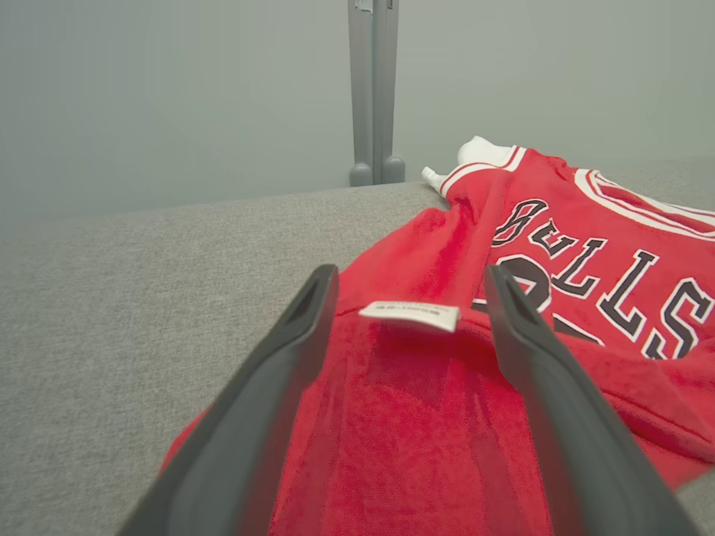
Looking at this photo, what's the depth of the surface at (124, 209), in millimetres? Around 599 mm
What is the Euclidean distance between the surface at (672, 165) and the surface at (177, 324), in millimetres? Around 510 mm
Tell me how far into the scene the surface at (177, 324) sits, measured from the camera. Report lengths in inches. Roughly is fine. Around 8 in
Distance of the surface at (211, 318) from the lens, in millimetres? Around 206 mm
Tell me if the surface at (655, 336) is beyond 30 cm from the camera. No
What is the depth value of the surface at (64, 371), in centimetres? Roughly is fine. Around 19 cm
